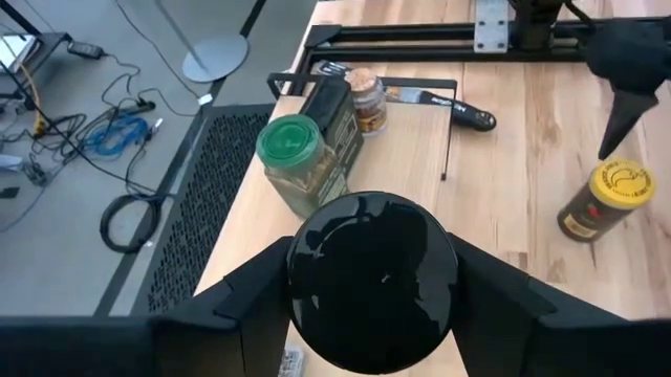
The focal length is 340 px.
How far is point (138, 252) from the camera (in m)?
1.437
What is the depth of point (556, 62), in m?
0.534
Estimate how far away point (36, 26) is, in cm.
236.4
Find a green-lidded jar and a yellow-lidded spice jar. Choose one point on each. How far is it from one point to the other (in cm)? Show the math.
Green-lidded jar: pixel (304, 169), depth ≈ 22.9 cm
Yellow-lidded spice jar: pixel (619, 189), depth ≈ 31.4 cm
Gap across the image ≈ 28.5 cm
Depth gap = 31.4 - 22.9 = 8.5 cm
Total distance = √(gap across the image² + depth gap²) = √(28.5² + 8.5²) = 29.7 cm
